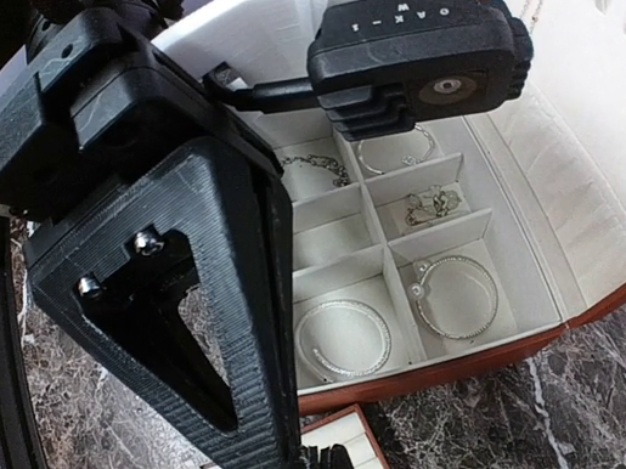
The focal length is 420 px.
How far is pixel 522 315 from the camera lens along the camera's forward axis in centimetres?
24.4

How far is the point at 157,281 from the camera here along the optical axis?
11.5 cm

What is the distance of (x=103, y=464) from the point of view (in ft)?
0.790

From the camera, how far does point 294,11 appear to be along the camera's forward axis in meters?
0.092

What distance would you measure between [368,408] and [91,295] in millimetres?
201

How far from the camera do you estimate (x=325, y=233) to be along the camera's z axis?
310 mm

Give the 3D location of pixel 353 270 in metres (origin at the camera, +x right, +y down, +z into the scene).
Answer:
(0.026, 0.023, 0.271)

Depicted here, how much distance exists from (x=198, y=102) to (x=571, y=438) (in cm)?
28.4

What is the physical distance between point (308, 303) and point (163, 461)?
0.492 ft

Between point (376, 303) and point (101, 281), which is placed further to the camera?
point (376, 303)

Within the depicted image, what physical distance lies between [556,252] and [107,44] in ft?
0.803

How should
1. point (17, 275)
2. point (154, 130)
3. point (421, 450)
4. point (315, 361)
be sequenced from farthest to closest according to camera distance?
point (17, 275) > point (315, 361) > point (421, 450) > point (154, 130)

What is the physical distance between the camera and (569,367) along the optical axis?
23.9 cm

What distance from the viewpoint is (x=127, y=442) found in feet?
0.815

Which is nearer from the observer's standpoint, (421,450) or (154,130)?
(154,130)

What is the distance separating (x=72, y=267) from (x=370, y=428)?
21.0cm

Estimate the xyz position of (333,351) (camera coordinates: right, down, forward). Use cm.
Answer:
(1.3, 7.6, 26.4)

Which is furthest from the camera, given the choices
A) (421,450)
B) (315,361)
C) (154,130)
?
(315,361)

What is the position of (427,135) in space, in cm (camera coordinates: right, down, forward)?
(9.8, -8.6, 34.5)

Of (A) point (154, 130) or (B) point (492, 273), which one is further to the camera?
(B) point (492, 273)

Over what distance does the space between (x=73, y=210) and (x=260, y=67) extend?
6.1cm

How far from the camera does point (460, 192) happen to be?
31.1 cm

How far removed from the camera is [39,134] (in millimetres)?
70
